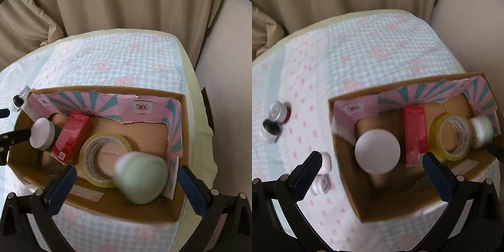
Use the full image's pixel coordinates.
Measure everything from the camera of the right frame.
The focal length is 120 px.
Input: Which one's further back, the white cap at 377,151 or the spot at 375,28?
Output: The spot at 375,28.
Input: Which one's further back, the red carton at 415,133 or the yellow tape roll at 453,135?
Output: The yellow tape roll.
Input: Which one's further back, the spot at 347,27 or the spot at 339,216?
Output: The spot at 347,27.
Input: Which one's further back, the spot at 383,34 or the spot at 342,145?
Output: The spot at 383,34.
Input: Estimate how far from the lens the spot at 277,86 is. I need it in millimeters.
Output: About 255 mm.
